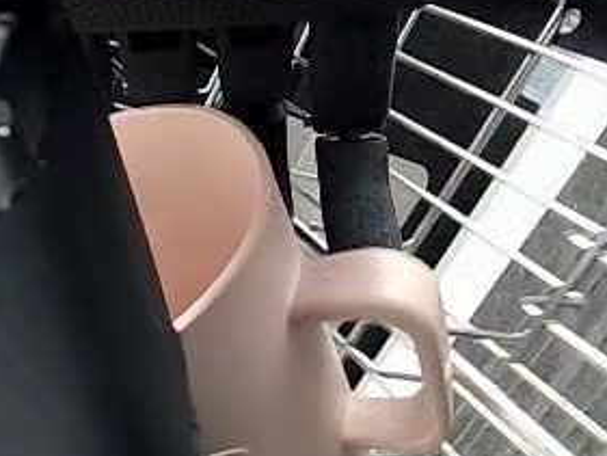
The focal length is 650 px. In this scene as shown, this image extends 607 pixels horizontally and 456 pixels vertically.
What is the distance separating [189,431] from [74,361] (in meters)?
0.023

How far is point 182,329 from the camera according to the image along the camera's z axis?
0.317 feet

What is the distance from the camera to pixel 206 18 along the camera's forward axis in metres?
0.078

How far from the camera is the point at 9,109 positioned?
1.95 inches

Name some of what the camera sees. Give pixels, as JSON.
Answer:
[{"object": "mug", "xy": [251, 327]}]

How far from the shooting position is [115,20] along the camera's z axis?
7.8 cm

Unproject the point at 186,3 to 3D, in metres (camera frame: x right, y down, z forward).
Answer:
(-0.014, -0.026, 0.074)

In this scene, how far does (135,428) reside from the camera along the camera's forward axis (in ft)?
0.224

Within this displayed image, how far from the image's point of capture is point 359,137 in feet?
0.495

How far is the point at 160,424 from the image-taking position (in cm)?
7.2

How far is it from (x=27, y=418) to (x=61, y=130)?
2.9cm

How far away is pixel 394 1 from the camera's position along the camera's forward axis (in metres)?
0.075

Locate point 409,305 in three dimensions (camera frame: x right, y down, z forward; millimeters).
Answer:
(18, 14, 120)
